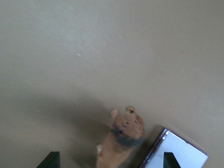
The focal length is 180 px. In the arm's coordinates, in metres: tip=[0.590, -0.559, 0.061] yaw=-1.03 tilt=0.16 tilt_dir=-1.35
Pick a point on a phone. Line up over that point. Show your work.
Phone: at (158, 165)
Spot straight below the gripper: (111, 148)
Error right in the picture ≈ 0.064 m
Error up in the picture ≈ -0.047 m
Picture right, in the arm's axes = (cos(yaw), sin(yaw)) = (cos(-1.03), sin(-1.03)) = (0.515, -0.857)
Picture up, in the arm's axes = (-sin(yaw), cos(yaw)) = (0.857, 0.515)
Move = error right × picture right + error up × picture up = 0.064 × (0.515, -0.857) + (-0.047) × (0.857, 0.515) = (-0.007, -0.079) m
Goal = tip + move = (0.590, -0.559) + (-0.007, -0.079) = (0.583, -0.638) m
Distance to move = √((-0.007)² + (-0.079)²) = 0.079 m
Lined up to begin with (within 0.02 m)? 0.079 ≥ 0.02, so no
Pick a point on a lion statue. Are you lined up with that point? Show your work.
Lion statue: at (119, 149)
Spot straight below the gripper: (111, 148)
Error right in the picture ≈ 0.009 m
Error up in the picture ≈ 0.002 m
Picture right, in the arm's axes = (cos(yaw), sin(yaw)) = (cos(-1.03), sin(-1.03)) = (0.515, -0.857)
Picture up, in the arm's axes = (-sin(yaw), cos(yaw)) = (0.857, 0.515)
Move = error right × picture right + error up × picture up = 0.009 × (0.515, -0.857) + 0.002 × (0.857, 0.515) = (0.006, -0.007) m
Goal = tip + move = (0.590, -0.559) + (0.006, -0.007) = (0.596, -0.566) m
Distance to move = √(0.006² + (-0.007)²) = 0.009 m
Lined up (within 0.02 m)? 0.009 < 0.02, so yes
